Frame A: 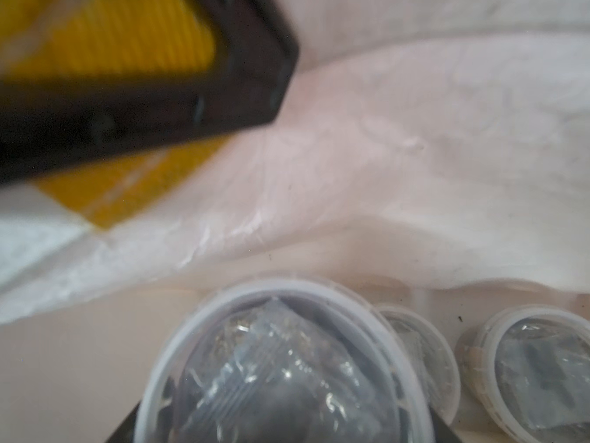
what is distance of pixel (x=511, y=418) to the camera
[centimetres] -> Approx. 16.5 cm.
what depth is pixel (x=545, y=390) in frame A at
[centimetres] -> Approx. 16.7 cm.
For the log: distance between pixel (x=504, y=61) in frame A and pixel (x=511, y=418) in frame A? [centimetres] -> Approx. 18.0 cm.
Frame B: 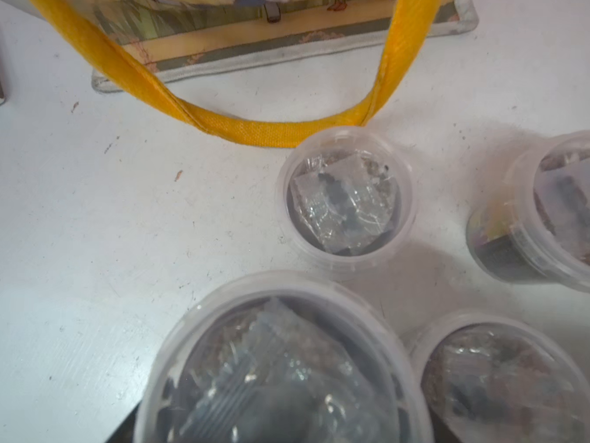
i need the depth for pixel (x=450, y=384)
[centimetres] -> Approx. 12.5 cm.
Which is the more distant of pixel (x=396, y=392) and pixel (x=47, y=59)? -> Pixel (x=47, y=59).
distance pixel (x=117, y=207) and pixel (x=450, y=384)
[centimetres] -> Approx. 23.4 cm.
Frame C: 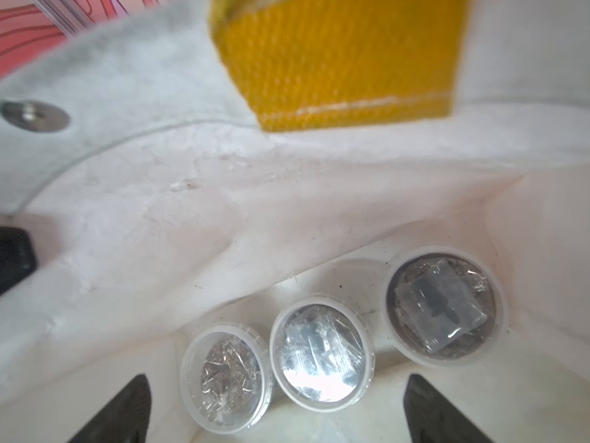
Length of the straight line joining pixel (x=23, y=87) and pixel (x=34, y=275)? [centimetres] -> Approx. 7.6 cm.
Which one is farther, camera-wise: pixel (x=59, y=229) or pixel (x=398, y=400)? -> Pixel (x=398, y=400).
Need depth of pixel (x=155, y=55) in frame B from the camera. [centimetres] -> Approx. 25.3 cm.
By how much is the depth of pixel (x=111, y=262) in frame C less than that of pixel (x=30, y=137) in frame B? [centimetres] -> 12.1 cm.
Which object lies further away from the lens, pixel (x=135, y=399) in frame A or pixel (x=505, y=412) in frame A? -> Pixel (x=135, y=399) in frame A.
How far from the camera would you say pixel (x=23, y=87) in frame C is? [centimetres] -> Approx. 6.4 cm.
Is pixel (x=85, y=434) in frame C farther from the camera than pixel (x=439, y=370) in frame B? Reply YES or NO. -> NO.
